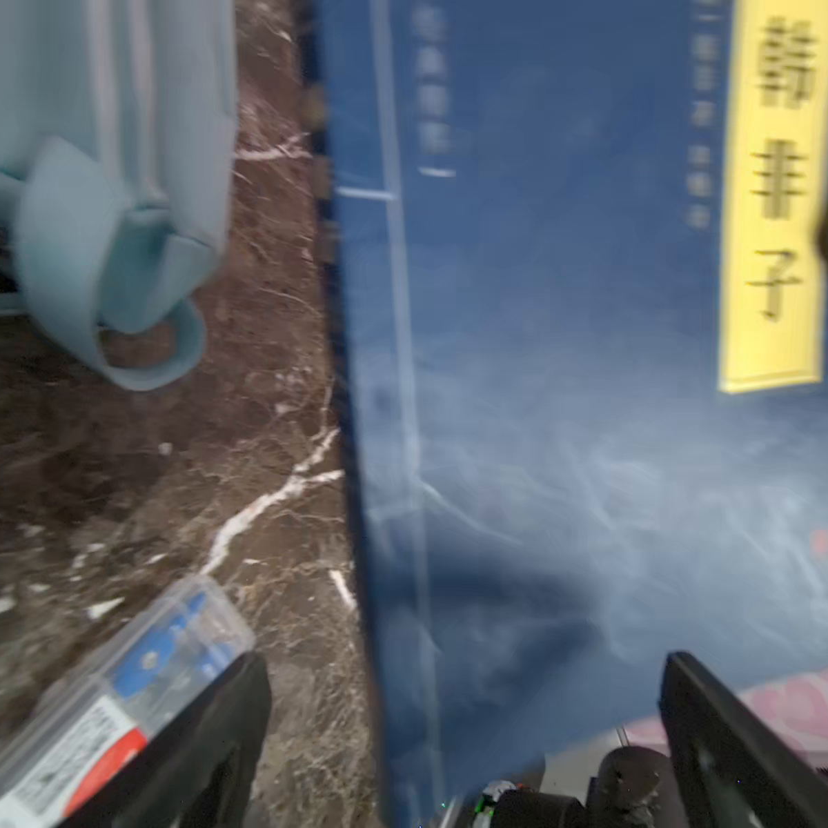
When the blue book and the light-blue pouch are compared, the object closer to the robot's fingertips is the blue book.
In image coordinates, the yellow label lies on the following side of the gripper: right.
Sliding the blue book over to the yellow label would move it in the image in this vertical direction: up.
